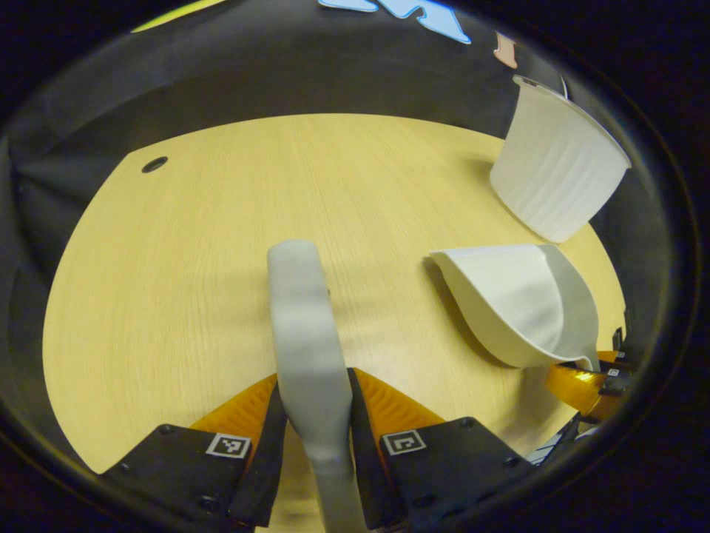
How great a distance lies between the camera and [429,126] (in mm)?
466

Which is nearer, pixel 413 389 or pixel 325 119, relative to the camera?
pixel 413 389

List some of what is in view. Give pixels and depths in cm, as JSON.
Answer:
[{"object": "broom", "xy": [299, 310], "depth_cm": 12.7}]

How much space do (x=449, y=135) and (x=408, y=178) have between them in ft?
0.977

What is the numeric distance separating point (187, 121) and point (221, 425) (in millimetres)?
596

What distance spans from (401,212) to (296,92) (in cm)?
39.4

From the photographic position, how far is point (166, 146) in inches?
12.56

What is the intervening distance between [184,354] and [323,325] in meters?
0.139

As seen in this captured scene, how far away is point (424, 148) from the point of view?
0.386m

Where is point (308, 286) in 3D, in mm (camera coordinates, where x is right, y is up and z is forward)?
(-27, -13, 138)

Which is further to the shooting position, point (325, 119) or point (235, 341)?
point (325, 119)

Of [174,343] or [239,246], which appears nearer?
[174,343]

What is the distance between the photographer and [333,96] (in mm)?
396

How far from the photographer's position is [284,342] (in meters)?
0.115

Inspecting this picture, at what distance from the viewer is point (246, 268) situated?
0.207 metres

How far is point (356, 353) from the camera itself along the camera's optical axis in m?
0.180

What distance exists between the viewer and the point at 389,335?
0.633ft

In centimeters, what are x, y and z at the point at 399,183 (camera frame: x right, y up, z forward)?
(6.5, 13.0, 30.8)
